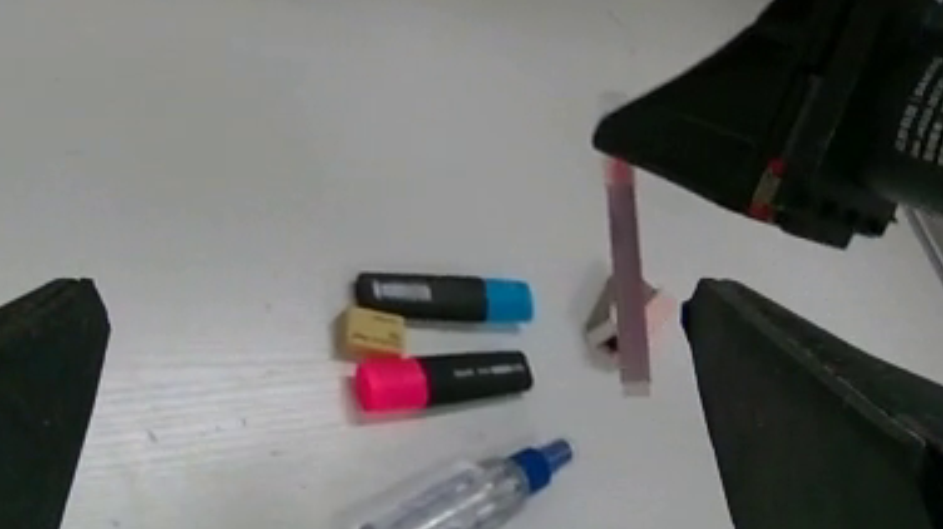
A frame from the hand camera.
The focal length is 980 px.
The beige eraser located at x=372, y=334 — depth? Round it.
20 inches
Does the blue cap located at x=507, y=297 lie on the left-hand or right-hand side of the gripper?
right
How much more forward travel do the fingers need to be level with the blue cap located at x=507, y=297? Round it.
9 inches
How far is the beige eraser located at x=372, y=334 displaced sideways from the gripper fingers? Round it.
1 inch left
